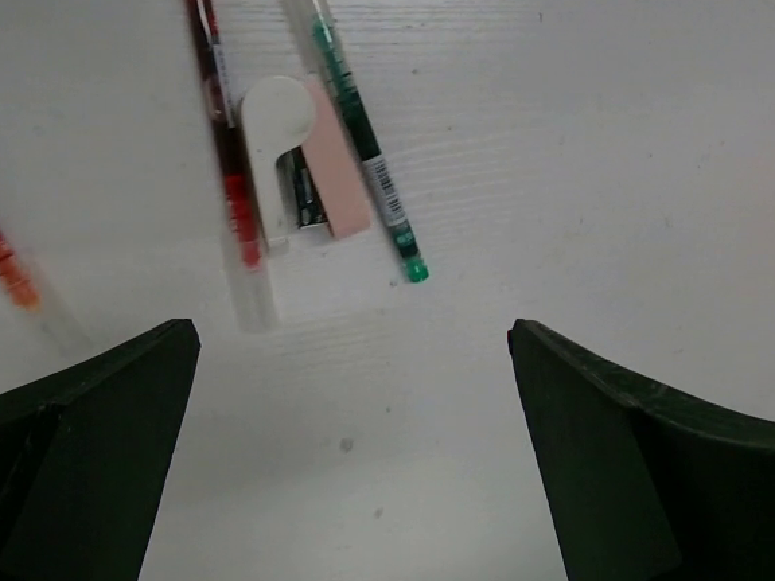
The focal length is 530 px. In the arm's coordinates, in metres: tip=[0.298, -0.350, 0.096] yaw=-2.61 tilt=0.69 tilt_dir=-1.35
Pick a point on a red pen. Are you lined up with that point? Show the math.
Red pen: pixel (222, 131)
Where the gripper would land if lowered vertically: (314, 267)
Gap right in the picture ≈ -0.034 m
Gap up in the picture ≈ 0.057 m
Picture right, in the arm's axes = (cos(yaw), sin(yaw)) = (cos(-2.61), sin(-2.61)) = (-0.862, -0.507)
Picture up, in the arm's axes = (-sin(yaw), cos(yaw)) = (0.507, -0.862)
Move = gap right * picture right + gap up * picture up = -0.034 * (-0.862, -0.507) + 0.057 * (0.507, -0.862) = (0.058, -0.032) m
Goal = tip + move = (0.298, -0.350) + (0.058, -0.032) = (0.356, -0.382) m
Length of the move = sqrt(0.058^2 + (-0.032)^2) = 0.066 m
Lined up (within 0.02 m)? 0.066 >= 0.02, so no
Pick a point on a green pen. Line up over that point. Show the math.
Green pen: pixel (366, 151)
Where the gripper would land if lowered vertically: (314, 267)
Gap right in the picture ≈ 0.022 m
Gap up in the picture ≈ 0.049 m
Picture right, in the arm's axes = (cos(yaw), sin(yaw)) = (cos(-2.61), sin(-2.61)) = (-0.862, -0.507)
Picture up, in the arm's axes = (-sin(yaw), cos(yaw)) = (0.507, -0.862)
Move = gap right * picture right + gap up * picture up = 0.022 * (-0.862, -0.507) + 0.049 * (0.507, -0.862) = (0.006, -0.053) m
Goal = tip + move = (0.298, -0.350) + (0.006, -0.053) = (0.304, -0.403) m
Length of the move = sqrt(0.006^2 + (-0.053)^2) = 0.053 m
Lined up already (within 0.02 m)? 0.053 >= 0.02, so no
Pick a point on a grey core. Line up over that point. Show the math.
Grey core: pixel (299, 159)
Where the gripper would land if lowered vertically: (314, 267)
Gap right in the picture ≈ -0.006 m
Gap up in the picture ≈ 0.047 m
Picture right, in the arm's axes = (cos(yaw), sin(yaw)) = (cos(-2.61), sin(-2.61)) = (-0.862, -0.507)
Picture up, in the arm's axes = (-sin(yaw), cos(yaw)) = (0.507, -0.862)
Move = gap right * picture right + gap up * picture up = -0.006 * (-0.862, -0.507) + 0.047 * (0.507, -0.862) = (0.029, -0.037) m
Goal = tip + move = (0.298, -0.350) + (0.029, -0.037) = (0.327, -0.387) m
Length of the move = sqrt(0.029^2 + (-0.037)^2) = 0.047 m
Lined up already (within 0.02 m)? 0.047 >= 0.02, so no
